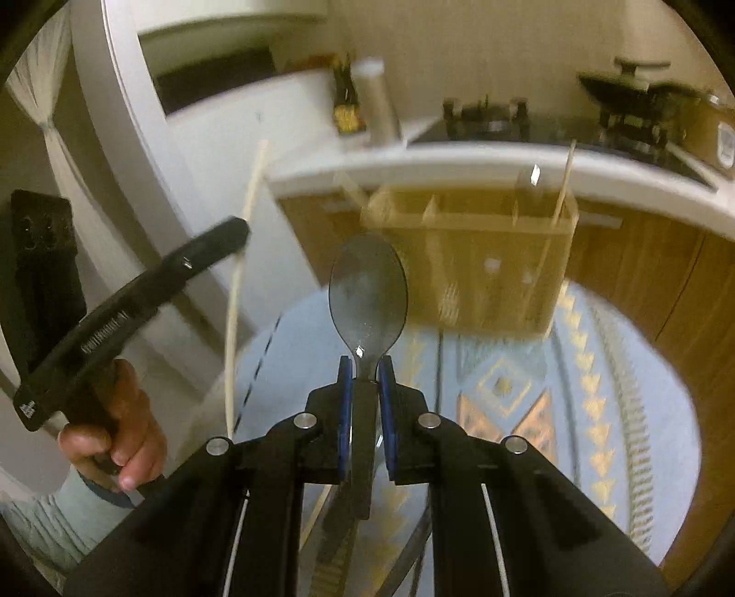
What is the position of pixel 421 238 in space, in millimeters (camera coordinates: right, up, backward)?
(46, 51, -231)

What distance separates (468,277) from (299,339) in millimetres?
234

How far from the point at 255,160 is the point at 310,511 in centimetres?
69.7

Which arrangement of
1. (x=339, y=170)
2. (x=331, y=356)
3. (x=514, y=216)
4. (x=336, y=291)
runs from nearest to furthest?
(x=336, y=291) < (x=514, y=216) < (x=331, y=356) < (x=339, y=170)

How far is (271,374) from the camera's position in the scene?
0.339m

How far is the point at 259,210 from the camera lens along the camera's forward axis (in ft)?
2.088

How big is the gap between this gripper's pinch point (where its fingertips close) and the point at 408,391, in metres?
0.037

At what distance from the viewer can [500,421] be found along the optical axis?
219 mm

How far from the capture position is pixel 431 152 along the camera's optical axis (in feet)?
1.483

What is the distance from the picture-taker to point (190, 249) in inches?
4.66

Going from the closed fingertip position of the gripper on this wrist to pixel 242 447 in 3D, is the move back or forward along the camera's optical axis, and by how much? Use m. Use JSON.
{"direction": "back", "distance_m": 0.061}

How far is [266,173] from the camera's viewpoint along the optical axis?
620mm

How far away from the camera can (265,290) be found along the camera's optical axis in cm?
69.2

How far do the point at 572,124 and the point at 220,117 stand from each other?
0.875 m

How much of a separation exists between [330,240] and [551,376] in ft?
1.955

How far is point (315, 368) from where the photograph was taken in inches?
12.88

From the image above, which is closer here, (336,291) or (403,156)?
(336,291)

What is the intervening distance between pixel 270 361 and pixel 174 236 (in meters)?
0.426

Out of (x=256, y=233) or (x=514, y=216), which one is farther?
(x=256, y=233)

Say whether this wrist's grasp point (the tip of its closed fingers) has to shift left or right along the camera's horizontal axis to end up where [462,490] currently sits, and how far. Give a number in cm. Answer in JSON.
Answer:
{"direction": "right", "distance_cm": 2.2}

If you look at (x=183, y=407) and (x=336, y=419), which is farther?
(x=183, y=407)

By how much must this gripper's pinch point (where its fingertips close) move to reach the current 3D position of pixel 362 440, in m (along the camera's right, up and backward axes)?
(-0.002, -0.017, 0.031)

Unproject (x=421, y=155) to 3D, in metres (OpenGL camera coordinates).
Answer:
(0.099, 0.253, -0.448)

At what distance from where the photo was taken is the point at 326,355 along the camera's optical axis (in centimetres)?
33.7

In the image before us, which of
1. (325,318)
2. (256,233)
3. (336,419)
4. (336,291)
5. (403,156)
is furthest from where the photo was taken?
(256,233)

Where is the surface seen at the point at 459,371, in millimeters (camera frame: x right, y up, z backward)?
(95, -73, -270)

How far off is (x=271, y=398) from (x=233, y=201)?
465 mm
